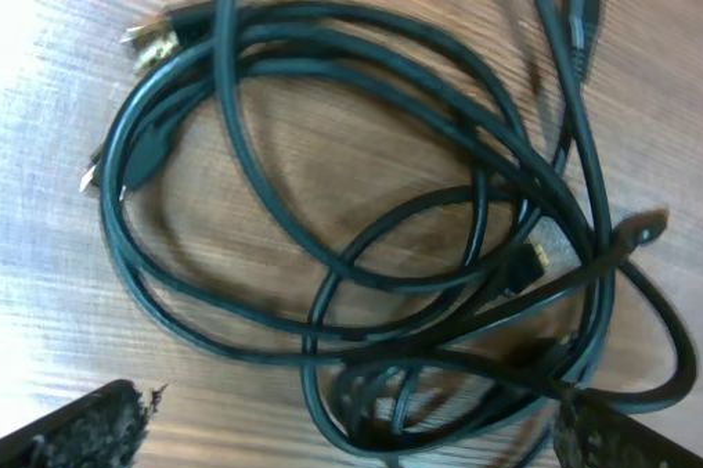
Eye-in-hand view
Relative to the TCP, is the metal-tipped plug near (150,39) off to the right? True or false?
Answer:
false
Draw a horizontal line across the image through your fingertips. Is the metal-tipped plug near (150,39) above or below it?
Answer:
In the image, the metal-tipped plug near (150,39) is above the fingertips.
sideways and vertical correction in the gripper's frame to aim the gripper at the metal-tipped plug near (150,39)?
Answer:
Move 0.062 metres left and 0.070 metres up.
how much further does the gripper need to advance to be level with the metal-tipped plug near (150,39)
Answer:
0.081 metres more.
